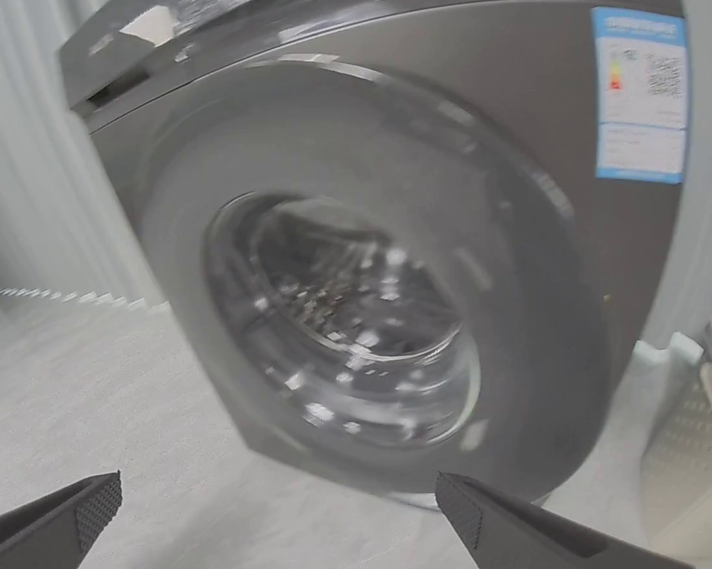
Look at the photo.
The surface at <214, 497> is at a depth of 61 cm.
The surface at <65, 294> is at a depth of 161 cm.
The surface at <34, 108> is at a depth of 88 cm.
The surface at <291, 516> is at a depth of 57 cm.
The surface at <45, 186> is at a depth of 111 cm.
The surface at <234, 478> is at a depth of 65 cm.
